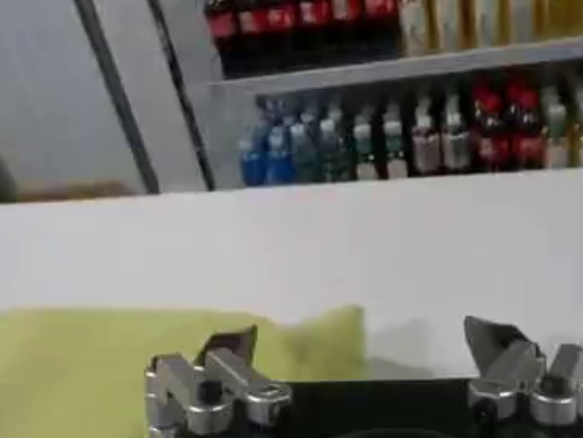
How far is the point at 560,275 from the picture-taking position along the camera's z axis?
304 mm

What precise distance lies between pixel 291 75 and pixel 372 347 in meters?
0.946

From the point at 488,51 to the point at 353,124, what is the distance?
37.5 cm

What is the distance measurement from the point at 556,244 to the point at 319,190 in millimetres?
213

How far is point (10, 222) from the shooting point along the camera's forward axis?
0.580 m

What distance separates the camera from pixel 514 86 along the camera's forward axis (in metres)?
1.144

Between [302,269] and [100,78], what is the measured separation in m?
1.826

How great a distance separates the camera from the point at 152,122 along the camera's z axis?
201.2 cm

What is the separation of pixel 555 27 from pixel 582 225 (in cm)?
83.0

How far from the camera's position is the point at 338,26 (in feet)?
3.688

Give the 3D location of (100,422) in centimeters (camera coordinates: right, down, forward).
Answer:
(-10.2, 11.0, 29.4)

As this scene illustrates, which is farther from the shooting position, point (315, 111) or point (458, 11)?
point (315, 111)

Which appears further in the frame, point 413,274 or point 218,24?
point 218,24

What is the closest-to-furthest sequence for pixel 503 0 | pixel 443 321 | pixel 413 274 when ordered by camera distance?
pixel 443 321 < pixel 413 274 < pixel 503 0

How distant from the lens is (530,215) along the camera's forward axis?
0.365 meters

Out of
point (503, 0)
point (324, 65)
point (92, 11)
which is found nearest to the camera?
point (503, 0)

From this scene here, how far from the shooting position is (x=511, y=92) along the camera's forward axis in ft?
3.709

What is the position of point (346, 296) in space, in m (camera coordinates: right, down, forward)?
(0.037, 0.050, 0.338)

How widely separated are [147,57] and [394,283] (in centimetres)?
174.2

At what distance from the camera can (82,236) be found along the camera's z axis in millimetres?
507

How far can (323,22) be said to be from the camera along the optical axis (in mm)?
1116

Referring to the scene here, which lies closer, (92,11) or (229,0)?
(229,0)

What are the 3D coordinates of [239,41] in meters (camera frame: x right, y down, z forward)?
(-0.114, -0.399, 1.208)
